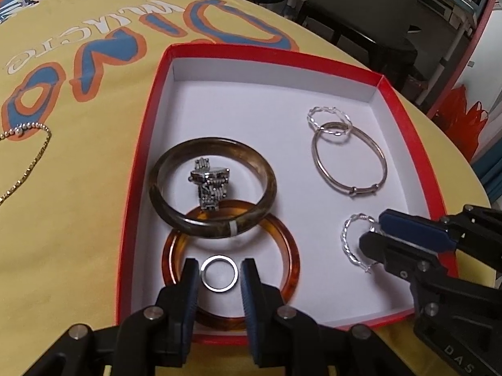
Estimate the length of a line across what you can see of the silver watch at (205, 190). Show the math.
Real size ≈ 2.5 cm
Opposite edges: (199, 206), (215, 167)
Size in pixels = sqrt((215 - 199)^2 + (206 - 167)^2) = 42 px
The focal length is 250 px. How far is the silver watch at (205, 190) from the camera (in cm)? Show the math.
Depth = focal length * real size / size in pixels = 250 * 2.5 / 42 = 14.9 cm
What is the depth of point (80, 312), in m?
0.113
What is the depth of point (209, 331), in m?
0.115
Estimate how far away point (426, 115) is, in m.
1.002
